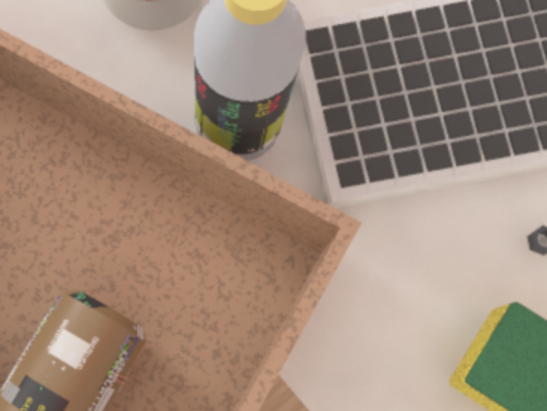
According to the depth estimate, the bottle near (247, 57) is 39.2 cm from the camera.
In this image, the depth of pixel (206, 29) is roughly 39.9 cm.
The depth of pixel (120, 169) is 51.1 cm.
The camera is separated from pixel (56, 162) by 50.8 cm.
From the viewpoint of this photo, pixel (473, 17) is 55.0 cm away.
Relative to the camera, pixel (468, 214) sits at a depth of 52.8 cm.
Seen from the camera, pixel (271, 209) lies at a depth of 47.5 cm.
